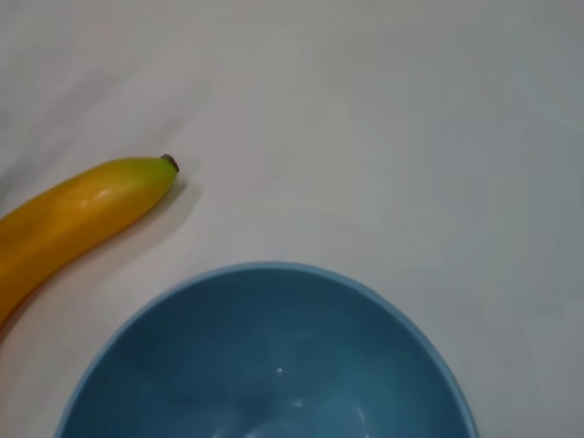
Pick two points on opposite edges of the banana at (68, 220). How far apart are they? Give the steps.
Actual size ≈ 4.3 cm
Edge pixels: (45, 190), (91, 249)
Size in pixels = sqrt((91 - 45)^2 + (249 - 190)^2) = 75 px
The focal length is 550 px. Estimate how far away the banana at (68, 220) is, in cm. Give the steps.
Depth = focal length * actual size / size in pixels = 550 * 4.3 / 75 = 31.5 cm
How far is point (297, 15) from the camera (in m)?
0.389
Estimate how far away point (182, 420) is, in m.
0.243
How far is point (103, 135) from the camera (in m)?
0.384
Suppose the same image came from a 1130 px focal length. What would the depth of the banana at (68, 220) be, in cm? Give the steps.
Depth = focal length * actual size / size in pixels = 1130 * 4.3 / 75 = 64.8 cm
